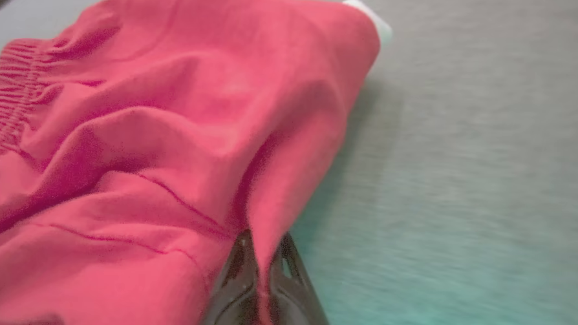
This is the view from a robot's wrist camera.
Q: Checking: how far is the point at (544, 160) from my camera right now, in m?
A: around 0.110 m
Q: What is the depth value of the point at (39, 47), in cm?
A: around 13.1 cm
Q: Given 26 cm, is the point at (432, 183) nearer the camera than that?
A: yes
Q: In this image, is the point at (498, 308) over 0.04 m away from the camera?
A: yes
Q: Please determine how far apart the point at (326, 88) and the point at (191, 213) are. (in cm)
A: around 5.6 cm
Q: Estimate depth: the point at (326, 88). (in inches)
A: around 4.0 in
